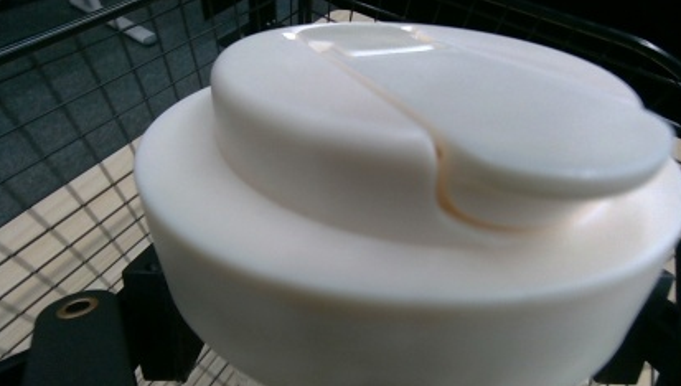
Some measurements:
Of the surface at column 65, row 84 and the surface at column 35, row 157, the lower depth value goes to the surface at column 35, row 157.
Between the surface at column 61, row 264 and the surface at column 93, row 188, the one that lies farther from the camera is the surface at column 93, row 188.
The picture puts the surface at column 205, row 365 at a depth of 0.200 meters.
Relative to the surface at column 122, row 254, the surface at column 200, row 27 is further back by 1.425 meters.
